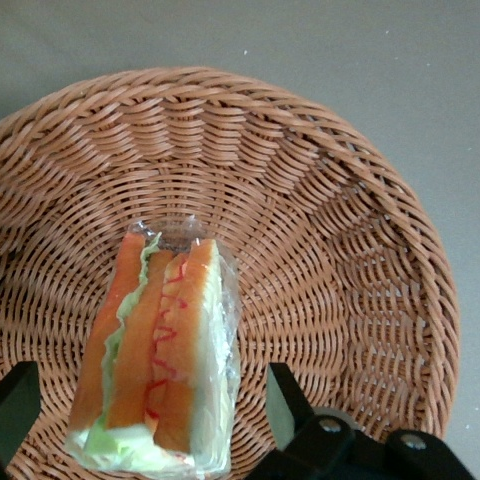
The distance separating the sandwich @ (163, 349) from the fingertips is 29 millimeters.
